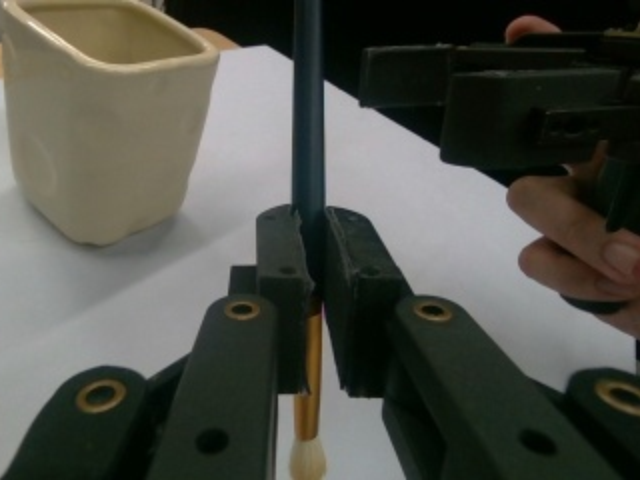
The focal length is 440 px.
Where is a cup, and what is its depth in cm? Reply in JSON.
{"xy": [111, 69], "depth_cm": 17.4}
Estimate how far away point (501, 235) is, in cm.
39.8
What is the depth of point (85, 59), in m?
0.174
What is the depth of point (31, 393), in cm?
18.0
